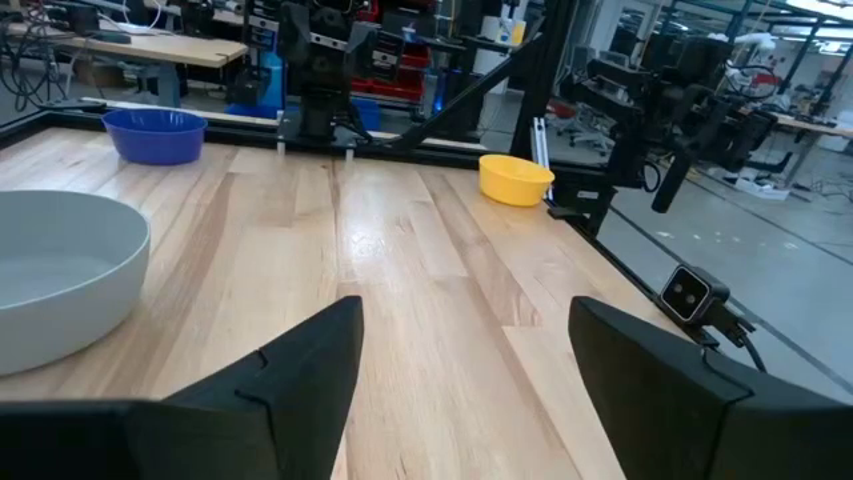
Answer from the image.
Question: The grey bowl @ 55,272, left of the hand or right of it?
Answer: left

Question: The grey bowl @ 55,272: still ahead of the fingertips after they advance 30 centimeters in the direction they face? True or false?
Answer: false

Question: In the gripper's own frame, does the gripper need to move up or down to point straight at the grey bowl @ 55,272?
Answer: down

